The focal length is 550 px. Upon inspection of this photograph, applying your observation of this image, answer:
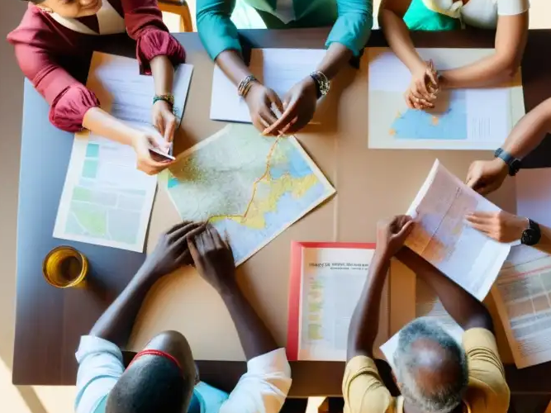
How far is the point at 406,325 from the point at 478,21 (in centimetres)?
82

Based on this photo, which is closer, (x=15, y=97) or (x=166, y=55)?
(x=166, y=55)

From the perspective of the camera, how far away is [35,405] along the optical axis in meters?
2.09

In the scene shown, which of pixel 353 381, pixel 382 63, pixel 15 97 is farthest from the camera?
pixel 15 97

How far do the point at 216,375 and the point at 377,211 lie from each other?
1.77ft

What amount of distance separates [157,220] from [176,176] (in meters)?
0.12

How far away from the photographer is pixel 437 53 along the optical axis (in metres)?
1.39

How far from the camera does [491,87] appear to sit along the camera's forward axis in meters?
1.35

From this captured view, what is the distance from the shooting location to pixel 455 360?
1014 millimetres

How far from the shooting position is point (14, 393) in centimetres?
212

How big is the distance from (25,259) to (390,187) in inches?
35.9

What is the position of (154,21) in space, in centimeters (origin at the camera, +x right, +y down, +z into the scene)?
(-32, -49, 146)

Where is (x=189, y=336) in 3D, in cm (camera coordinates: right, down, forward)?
(-20, 30, 134)

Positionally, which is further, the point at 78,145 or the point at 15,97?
the point at 15,97

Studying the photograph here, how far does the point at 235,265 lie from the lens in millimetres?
1341

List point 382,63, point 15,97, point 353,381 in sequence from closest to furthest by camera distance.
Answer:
point 353,381 < point 382,63 < point 15,97

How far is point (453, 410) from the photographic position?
3.48 ft

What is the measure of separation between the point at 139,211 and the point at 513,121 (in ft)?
3.16

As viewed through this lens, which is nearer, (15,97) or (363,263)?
(363,263)

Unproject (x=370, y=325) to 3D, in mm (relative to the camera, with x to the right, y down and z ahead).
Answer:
(216, 267, 1246)

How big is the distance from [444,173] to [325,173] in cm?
29

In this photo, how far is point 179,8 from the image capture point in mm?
1750

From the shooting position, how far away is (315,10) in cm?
159
